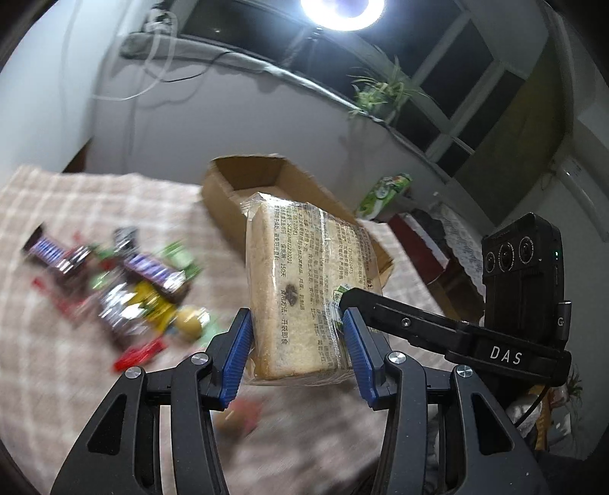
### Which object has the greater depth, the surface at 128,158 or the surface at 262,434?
The surface at 128,158

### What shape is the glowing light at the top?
A round ring

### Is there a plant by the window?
Yes, a leafy green plant is by the window.

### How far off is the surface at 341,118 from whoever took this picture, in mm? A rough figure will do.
About 681 millimetres

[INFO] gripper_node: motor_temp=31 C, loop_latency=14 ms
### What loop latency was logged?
The logged loop latency was 14 ms.

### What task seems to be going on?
The gripper seems to be moving packaged snacks from the table, perhaps into the cardboard box.

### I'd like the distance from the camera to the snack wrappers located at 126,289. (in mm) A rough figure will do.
About 162 millimetres

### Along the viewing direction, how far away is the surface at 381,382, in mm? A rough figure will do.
About 70 millimetres

